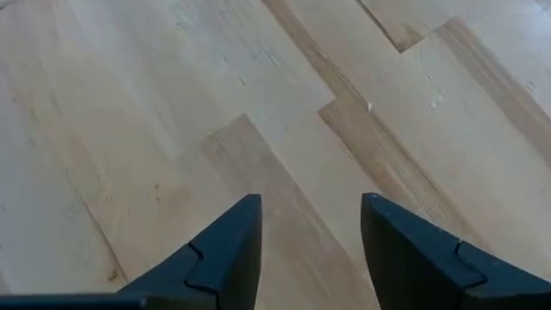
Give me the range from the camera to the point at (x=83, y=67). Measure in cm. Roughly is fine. 20
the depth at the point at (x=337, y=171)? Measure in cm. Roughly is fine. 19
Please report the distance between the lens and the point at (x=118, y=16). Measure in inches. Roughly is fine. 8
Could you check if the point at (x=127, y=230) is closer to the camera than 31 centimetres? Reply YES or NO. YES.
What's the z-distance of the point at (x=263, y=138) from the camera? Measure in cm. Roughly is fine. 19
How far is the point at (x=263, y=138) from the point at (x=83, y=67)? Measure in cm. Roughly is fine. 10
